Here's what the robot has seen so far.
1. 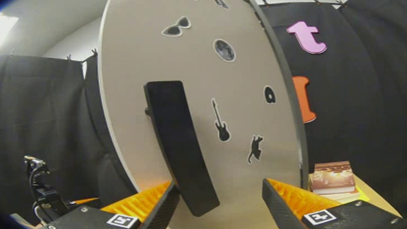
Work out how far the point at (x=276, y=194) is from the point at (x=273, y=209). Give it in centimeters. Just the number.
1.6

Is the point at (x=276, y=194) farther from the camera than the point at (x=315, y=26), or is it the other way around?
point at (x=315, y=26)

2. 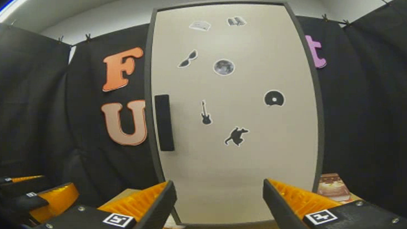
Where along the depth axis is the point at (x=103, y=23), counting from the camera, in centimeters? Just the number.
99.6

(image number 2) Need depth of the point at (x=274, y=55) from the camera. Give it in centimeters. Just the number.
31.8

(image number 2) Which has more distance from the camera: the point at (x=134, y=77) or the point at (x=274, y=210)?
point at (x=134, y=77)

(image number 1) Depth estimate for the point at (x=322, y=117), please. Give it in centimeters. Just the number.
70.8

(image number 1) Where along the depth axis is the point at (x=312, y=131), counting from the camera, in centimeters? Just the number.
74.0

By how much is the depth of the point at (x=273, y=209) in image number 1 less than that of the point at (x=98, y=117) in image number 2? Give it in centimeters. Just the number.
89.5

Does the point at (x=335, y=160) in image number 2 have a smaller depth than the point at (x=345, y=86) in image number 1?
No

